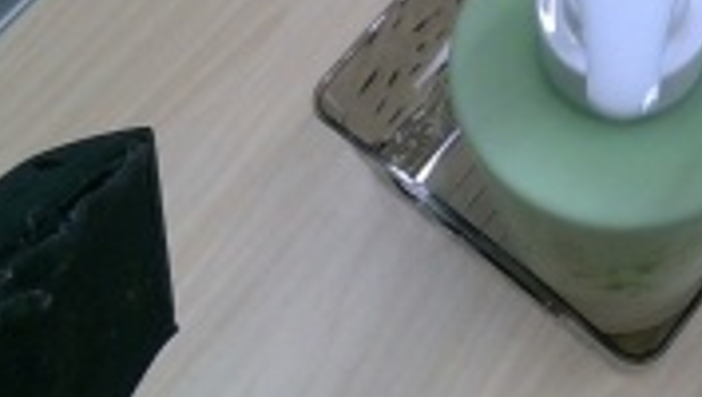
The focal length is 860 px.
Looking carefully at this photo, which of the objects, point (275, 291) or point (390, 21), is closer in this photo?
point (390, 21)

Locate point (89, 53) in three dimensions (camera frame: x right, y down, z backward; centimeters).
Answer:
(-12.7, -7.3, -45.1)

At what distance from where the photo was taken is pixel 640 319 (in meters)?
0.264

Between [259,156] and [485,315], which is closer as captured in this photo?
[485,315]

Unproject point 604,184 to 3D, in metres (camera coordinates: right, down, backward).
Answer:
(0.053, -0.003, -0.174)

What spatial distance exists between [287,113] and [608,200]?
0.836 feet

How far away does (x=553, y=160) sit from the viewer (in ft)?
0.585

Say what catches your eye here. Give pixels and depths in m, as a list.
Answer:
- bottle [628,132]: 0.172 m

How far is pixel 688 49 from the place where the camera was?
0.153 meters

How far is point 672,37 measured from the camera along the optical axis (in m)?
0.151

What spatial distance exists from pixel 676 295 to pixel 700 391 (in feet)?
0.348

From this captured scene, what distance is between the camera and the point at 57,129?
44.5 centimetres

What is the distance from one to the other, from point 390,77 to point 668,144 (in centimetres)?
19.7

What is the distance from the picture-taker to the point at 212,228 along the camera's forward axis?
1.338ft

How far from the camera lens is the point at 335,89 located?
0.329 meters

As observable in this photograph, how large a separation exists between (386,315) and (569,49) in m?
0.233

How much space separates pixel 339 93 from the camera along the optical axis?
0.333m

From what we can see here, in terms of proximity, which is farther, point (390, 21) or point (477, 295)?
point (477, 295)
